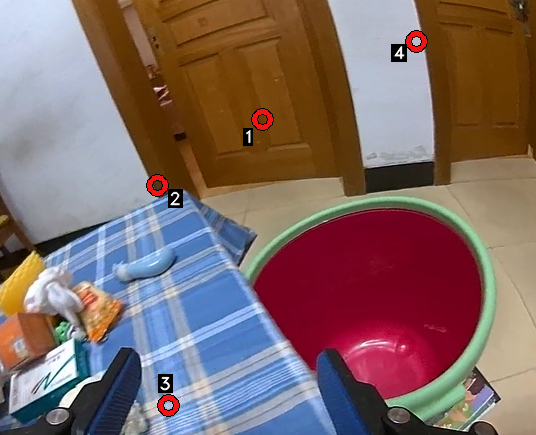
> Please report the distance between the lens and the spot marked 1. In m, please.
1.56
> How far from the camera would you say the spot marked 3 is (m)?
0.18
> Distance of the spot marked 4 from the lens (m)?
1.03
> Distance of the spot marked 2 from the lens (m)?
1.47
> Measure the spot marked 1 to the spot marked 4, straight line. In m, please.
0.86
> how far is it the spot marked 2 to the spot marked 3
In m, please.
1.41
